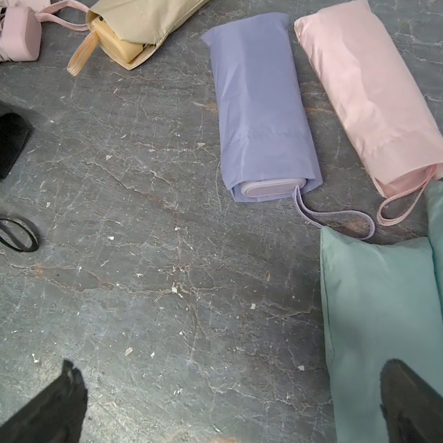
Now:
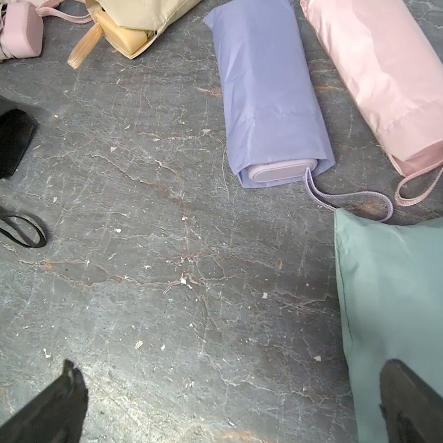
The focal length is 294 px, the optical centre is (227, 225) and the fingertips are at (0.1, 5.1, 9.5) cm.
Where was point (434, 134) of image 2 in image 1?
[414, 161]
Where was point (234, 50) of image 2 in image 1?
[230, 69]
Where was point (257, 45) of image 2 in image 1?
[253, 67]
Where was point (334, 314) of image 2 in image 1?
[317, 326]
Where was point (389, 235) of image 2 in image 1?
[371, 253]
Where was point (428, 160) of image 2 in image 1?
[408, 184]
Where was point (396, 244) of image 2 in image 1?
[377, 263]
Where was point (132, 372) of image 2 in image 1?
[121, 378]
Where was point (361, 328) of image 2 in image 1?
[343, 340]
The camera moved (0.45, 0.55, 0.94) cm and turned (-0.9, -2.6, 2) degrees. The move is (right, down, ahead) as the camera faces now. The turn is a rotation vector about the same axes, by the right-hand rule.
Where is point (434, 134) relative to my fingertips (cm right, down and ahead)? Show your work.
Same point in image 1: (414, 161)
Lens distortion: small, but non-square pixels can throw off triangulation
Depth ≈ 20.0 cm
Right of the camera ≈ 14.1 cm
Down from the camera ≈ -5.8 cm
Offset = (right, down, depth) − fingertips = (14.1, -5.8, 20.0) − (0.1, 5.1, 9.5) = (14.0, -10.9, 10.5) cm
Is that point where the fingertips would close? no
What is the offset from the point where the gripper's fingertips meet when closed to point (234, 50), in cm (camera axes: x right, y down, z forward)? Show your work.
Same point in image 1: (230, 69)
Lens distortion: small
With the camera's turn undone = (230, 69) rotated by (0.9, 2.6, -2) degrees = (238, 63)
Parallax in y = 63 − 50 = 13 px
Pixels from centre = 63 − 225 = -162 px
Depth = (focal length × move down − pixels from centre × move ahead) / parallax = (294 × 0.55 − (-162) × 0.94) / 13 = (161.7 − (-152.28)) / 13 = 313.98 / 13 = 24.2 cm
Right of the camera ≈ 0.5 cm
Down from the camera ≈ -13.4 cm
Offset = (right, down, depth) − fingertips = (0.5, -13.4, 24.2) − (0.1, 5.1, 9.5) = (0.4, -18.5, 14.7) cm
Is that point where the fingertips would close? no
